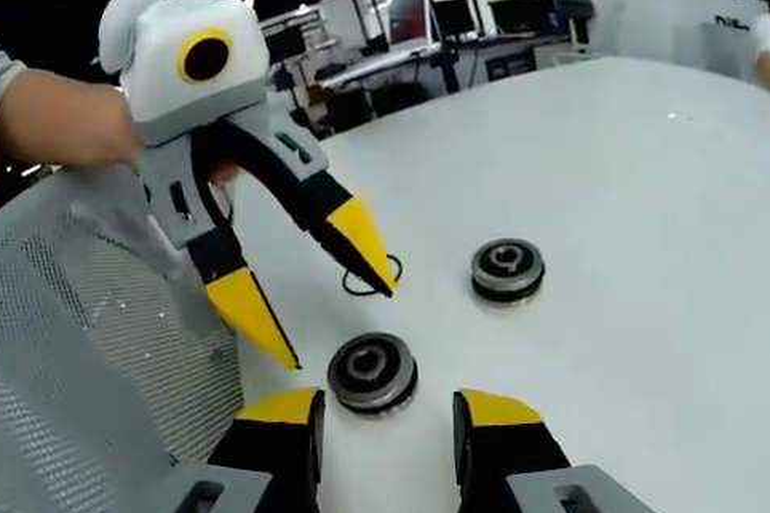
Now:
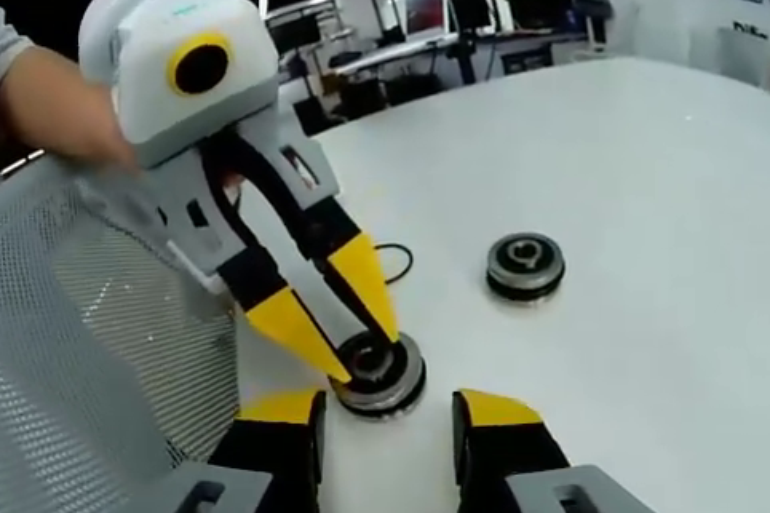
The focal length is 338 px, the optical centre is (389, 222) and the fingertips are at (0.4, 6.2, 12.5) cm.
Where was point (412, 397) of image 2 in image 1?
[405, 395]
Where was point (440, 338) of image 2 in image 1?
[429, 339]
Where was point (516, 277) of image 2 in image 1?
[499, 280]
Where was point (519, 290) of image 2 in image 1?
[502, 292]
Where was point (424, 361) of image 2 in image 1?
[415, 362]
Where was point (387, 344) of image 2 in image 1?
[381, 346]
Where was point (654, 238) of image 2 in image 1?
[633, 237]
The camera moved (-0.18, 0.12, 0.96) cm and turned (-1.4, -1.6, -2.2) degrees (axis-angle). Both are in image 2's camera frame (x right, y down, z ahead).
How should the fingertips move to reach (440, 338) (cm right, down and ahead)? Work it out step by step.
In image 1: (429, 339)
Lens distortion: small
Corrected for the turn = (429, 339) rotated by (1.4, 1.6, 2.2) degrees = (434, 332)
Disparity in x = 434 − 440 = -6 px, too small to triangulate
Estimated depth ≈ 15.7 cm
Right of the camera ≈ 2.4 cm
Down from the camera ≈ 5.6 cm
From the fingertips = (right, down, depth) − fingertips = (2.4, 5.6, 15.7) − (0.4, 6.2, 12.5) = (2.0, -0.6, 3.2) cm
Between the fingers? no
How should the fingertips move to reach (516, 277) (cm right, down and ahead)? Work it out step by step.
In image 1: (499, 280)
Lens distortion: small
Corrected for the turn = (499, 280) rotated by (1.4, 1.6, 2.2) degrees = (507, 276)
Disparity in x = 507 − 516 = -9 px, too small to triangulate
Estimated depth ≈ 15.6 cm
Right of the camera ≈ 6.2 cm
Down from the camera ≈ 2.7 cm
From the fingertips = (right, down, depth) − fingertips = (6.2, 2.7, 15.6) − (0.4, 6.2, 12.5) = (5.8, -3.5, 3.1) cm
Between the fingers? no
